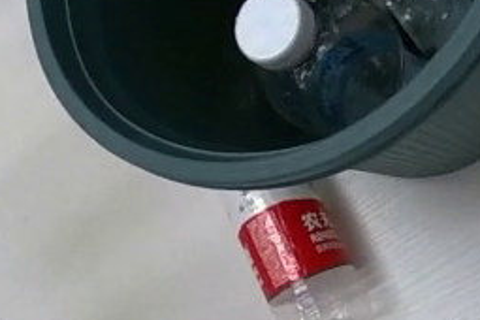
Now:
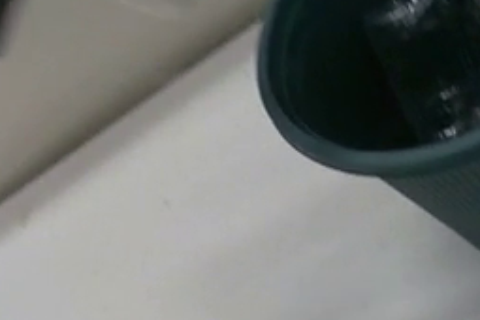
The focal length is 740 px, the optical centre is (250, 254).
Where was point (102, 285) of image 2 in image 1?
out of view
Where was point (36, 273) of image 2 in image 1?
out of view
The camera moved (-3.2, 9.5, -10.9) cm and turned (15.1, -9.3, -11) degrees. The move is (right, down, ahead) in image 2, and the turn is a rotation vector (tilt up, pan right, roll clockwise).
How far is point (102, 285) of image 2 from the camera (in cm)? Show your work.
In image 1: out of view, so can't triangulate
Depth ~ 86.8 cm
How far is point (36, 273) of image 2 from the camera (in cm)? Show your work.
In image 1: out of view, so can't triangulate
Depth ~ 95.0 cm
